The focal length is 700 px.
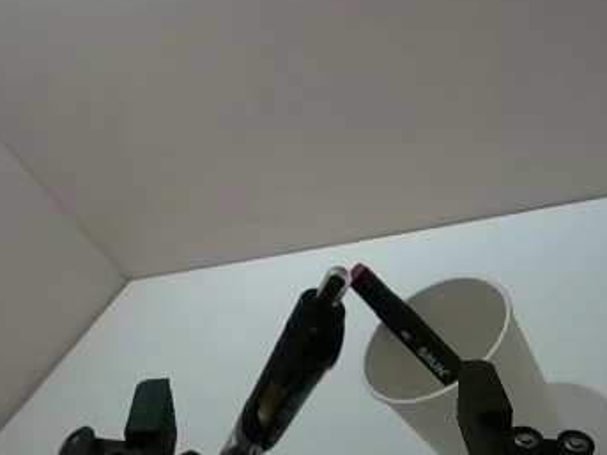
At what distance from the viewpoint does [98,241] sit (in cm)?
102.8

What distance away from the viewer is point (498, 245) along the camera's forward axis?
1.964 feet

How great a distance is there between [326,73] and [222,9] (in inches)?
4.30

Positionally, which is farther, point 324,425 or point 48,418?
point 48,418

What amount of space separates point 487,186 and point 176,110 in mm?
332

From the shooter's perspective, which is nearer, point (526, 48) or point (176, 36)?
point (526, 48)

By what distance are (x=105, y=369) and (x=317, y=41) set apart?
497 millimetres

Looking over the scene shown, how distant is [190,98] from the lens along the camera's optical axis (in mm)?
709

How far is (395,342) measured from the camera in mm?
405

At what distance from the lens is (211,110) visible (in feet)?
2.318

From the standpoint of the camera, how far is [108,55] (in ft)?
2.360

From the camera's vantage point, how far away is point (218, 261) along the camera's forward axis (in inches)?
35.47

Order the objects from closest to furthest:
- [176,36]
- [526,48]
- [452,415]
[452,415]
[526,48]
[176,36]

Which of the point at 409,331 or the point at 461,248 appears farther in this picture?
the point at 461,248

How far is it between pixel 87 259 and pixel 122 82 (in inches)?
14.24

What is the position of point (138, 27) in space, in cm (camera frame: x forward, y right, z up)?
(67.1, -16.1, 19.6)

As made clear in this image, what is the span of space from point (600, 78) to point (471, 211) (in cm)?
18.4

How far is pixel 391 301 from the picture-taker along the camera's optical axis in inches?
15.61

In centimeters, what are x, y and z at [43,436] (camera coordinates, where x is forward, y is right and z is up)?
(81.5, -30.1, -24.1)

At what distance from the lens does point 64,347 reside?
0.977 m

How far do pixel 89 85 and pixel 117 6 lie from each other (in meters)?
0.135

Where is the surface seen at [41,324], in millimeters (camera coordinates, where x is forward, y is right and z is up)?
(957, -358, -133)

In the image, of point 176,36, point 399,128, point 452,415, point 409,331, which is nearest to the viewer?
point 452,415
